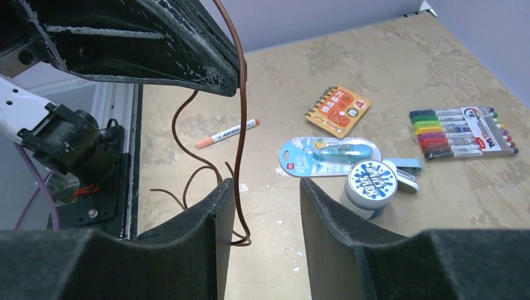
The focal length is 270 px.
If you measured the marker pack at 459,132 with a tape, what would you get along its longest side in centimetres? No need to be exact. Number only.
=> 15
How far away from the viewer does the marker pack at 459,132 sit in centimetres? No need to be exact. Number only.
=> 45
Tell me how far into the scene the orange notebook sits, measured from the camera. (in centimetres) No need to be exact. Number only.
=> 50
